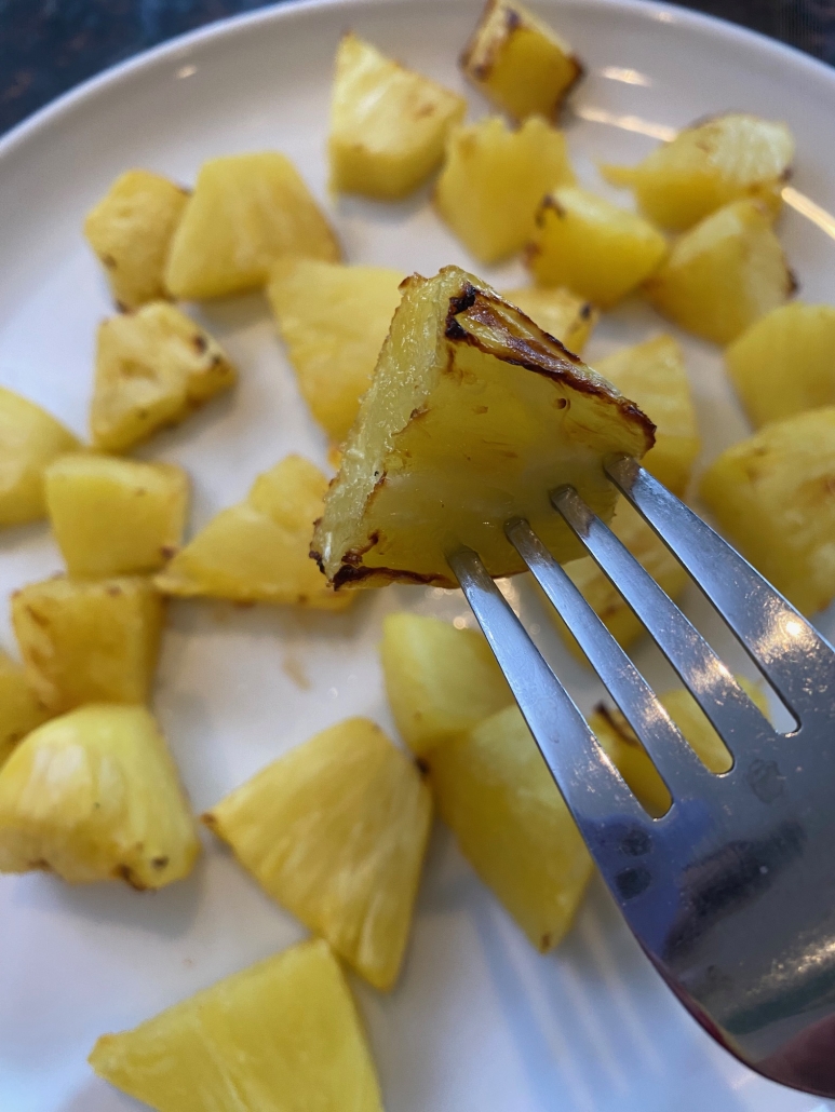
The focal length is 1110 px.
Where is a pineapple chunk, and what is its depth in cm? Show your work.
Position in the image: (467, 441)
Edge pixels: (330, 578), (560, 343)
Apparent size = √((560 - 330)² + (578 - 343)²) = 329 px
Physical size ≈ 2.9 cm
Distance from the camera = focal length × physical size / apparent size = 1110 × 2.9 / 329 = 9.8 cm
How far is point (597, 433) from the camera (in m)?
0.102
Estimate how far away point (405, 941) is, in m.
0.121
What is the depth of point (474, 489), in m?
0.101
